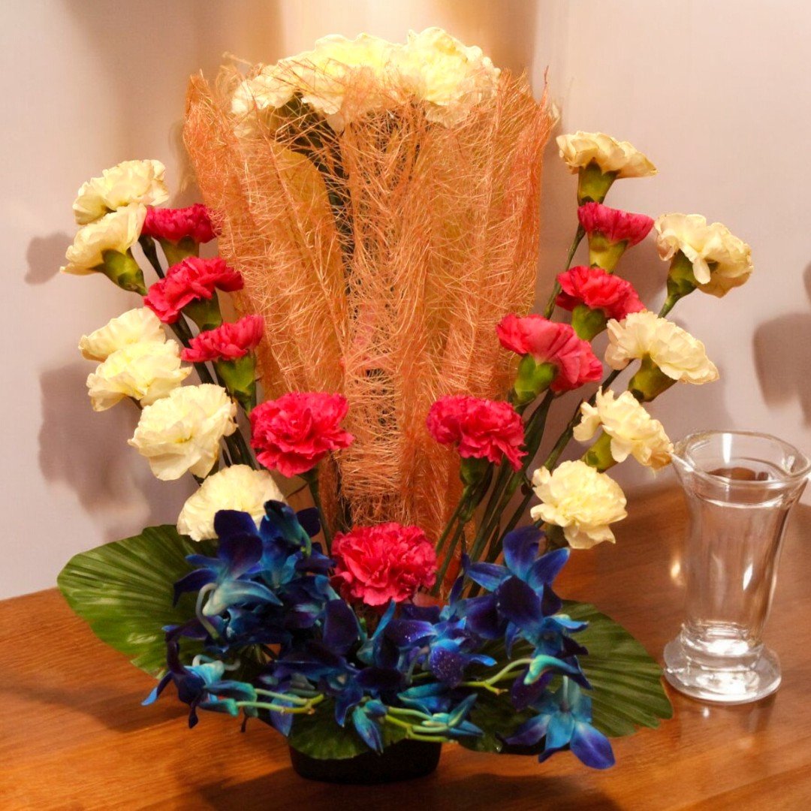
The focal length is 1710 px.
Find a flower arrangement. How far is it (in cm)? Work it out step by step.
Position in the image: (383, 409)
Opposite edges: (360, 40), (399, 739)
Span in the image = sqrt((399 - 360)^2 + (739 - 40)^2) = 700 px
Physical span ≈ 41.2 cm
Depth = focal length * physical span / span in the image = 1710 * 41.2 / 700 = 100.6 cm
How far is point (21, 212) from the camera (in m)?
1.090
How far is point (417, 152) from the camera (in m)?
1.011
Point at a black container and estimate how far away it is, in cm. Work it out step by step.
Position in the image: (372, 764)
Opposite edges: (293, 770), (438, 758)
Span in the image = sqrt((438 - 293)^2 + (770 - 758)^2) = 145 px
Physical span ≈ 8.3 cm
Depth = focal length * physical span / span in the image = 1710 * 8.3 / 145 = 97.9 cm
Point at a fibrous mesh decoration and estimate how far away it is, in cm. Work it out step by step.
Position in the image: (378, 263)
Opposite edges: (343, 79), (434, 536)
Span in the image = sqrt((434 - 343)^2 + (536 - 79)^2) = 466 px
Physical span ≈ 28.0 cm
Depth = focal length * physical span / span in the image = 1710 * 28.0 / 466 = 102.7 cm
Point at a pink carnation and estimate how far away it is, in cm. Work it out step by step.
Position in the image: (551, 348)
Opposite edges: (501, 318), (600, 377)
Span in the image = sqrt((600 - 501)^2 + (377 - 318)^2) = 115 px
Physical span ≈ 6.6 cm
Depth = focal length * physical span / span in the image = 1710 * 6.6 / 115 = 98.1 cm
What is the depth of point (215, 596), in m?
0.893
